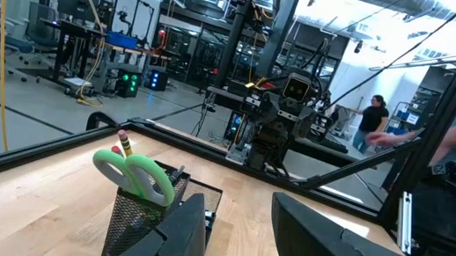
How far off is the green-handled scissors from the hand's fingertips in centimeters?
~13.1 centimeters
Tell me the sideways offset of the organizer at 136,216 relative to the end effector. Give it in centimeters.
8.4 centimeters left
From where this photo was taken, how far away is the organizer at 136,216 in centimeters?
~27.5 centimeters
